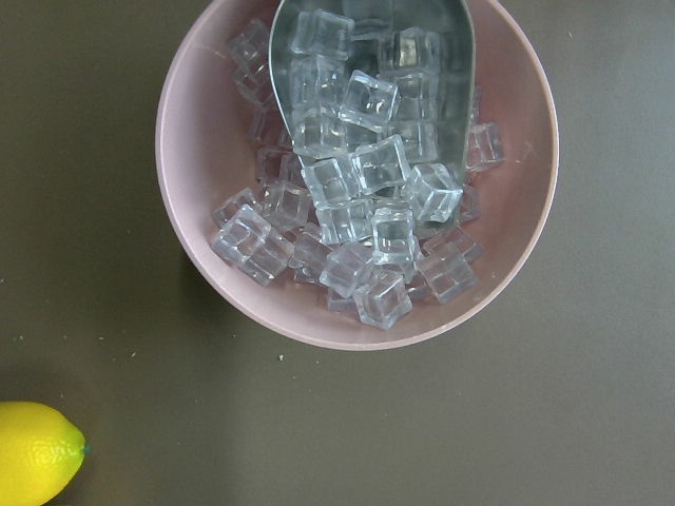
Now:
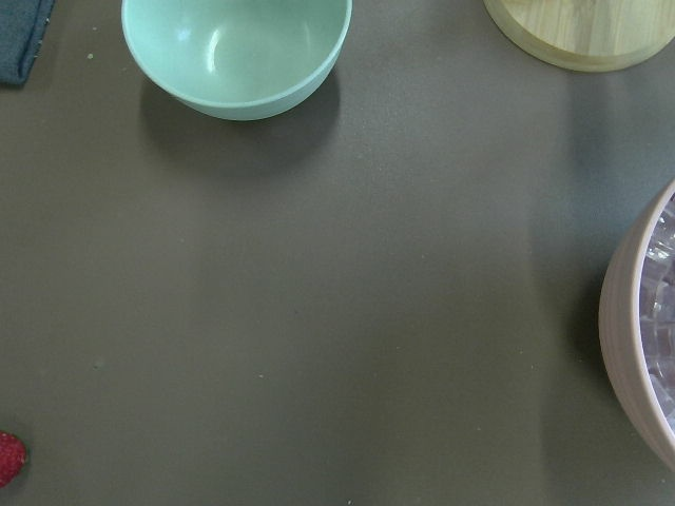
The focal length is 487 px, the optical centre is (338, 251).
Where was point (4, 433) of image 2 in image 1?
out of view
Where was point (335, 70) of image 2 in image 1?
out of view
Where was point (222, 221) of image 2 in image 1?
out of view
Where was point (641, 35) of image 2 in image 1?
out of view
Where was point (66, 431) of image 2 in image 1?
out of view
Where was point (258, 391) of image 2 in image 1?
out of view
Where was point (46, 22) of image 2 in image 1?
out of view
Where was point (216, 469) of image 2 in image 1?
out of view
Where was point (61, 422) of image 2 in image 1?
out of view
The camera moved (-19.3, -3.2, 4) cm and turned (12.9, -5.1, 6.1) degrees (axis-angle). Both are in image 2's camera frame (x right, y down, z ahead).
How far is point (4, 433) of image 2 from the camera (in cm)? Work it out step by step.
Match in image 1: out of view, so can't triangulate
Depth by eye ~ 28.4 cm
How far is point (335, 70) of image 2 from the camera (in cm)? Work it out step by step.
Match in image 1: out of view, so can't triangulate
Depth by eye ~ 34.0 cm
